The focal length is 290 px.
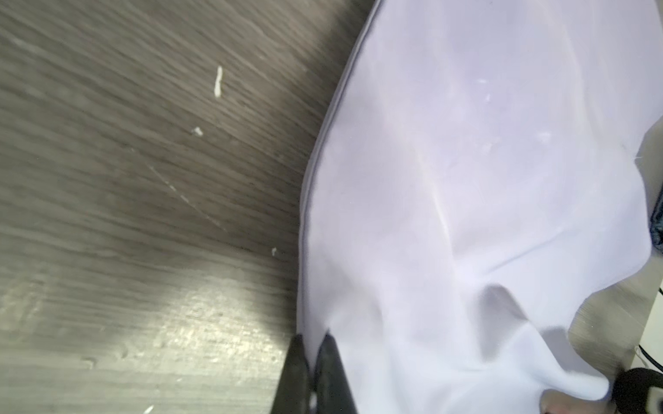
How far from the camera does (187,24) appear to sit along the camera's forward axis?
88 millimetres

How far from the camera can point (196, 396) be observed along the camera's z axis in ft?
0.395

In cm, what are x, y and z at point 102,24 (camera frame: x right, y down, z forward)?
(-6.7, -5.0, 7.6)

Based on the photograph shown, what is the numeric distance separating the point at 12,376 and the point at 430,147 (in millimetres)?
166

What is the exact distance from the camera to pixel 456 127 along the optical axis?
13.7 centimetres

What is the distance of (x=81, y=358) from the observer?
9.3cm

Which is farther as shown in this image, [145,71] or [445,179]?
[445,179]

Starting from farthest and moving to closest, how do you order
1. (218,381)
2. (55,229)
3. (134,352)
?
(218,381) > (134,352) > (55,229)

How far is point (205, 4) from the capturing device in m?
0.090

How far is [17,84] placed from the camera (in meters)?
0.070

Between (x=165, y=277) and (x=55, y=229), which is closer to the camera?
(x=55, y=229)

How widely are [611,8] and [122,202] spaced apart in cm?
30.8

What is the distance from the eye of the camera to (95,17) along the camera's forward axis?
0.075 m

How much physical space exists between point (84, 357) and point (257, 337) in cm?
6.2

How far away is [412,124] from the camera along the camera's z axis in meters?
0.126

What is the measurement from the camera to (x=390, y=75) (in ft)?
0.400

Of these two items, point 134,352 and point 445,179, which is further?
point 445,179

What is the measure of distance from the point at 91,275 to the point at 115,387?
4.1cm

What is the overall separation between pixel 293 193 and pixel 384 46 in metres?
0.069

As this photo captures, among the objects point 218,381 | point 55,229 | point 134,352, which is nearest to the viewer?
point 55,229

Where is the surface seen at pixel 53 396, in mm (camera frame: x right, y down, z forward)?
(-91, 58, 91)

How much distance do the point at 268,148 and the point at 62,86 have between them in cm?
6.5

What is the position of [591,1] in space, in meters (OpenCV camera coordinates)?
(0.159, -0.120, 0.186)
